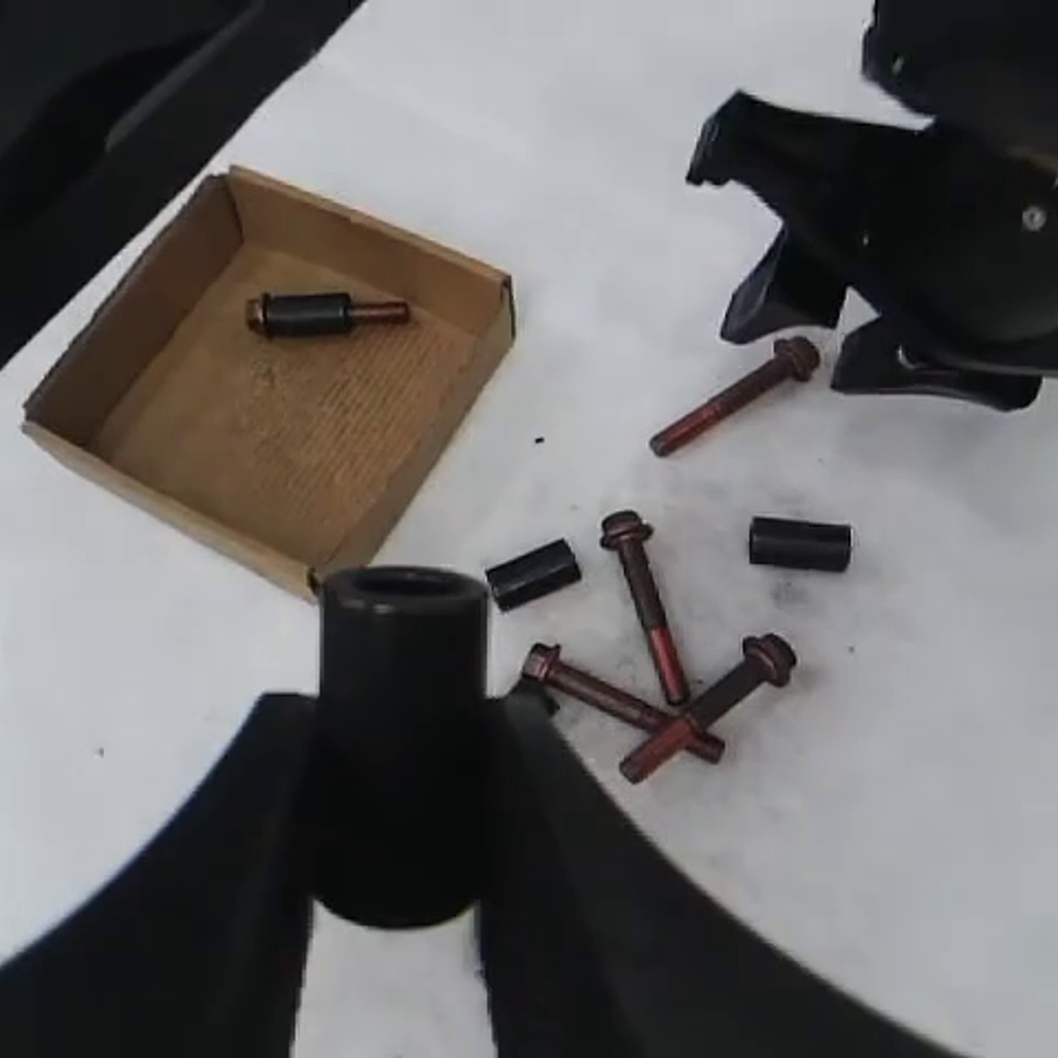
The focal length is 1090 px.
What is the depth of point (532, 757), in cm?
9.9
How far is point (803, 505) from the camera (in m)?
0.411
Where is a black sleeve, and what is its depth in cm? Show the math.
Position in the image: (400, 662)
Edges: (389, 929), (401, 568)
Span in the image = sqrt((401 - 389)^2 + (929 - 568)^2) = 361 px
Physical span ≈ 3.6 cm
Distance = focal length * physical span / span in the image = 1090 * 3.6 / 361 = 10.9 cm
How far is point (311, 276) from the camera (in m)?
0.504
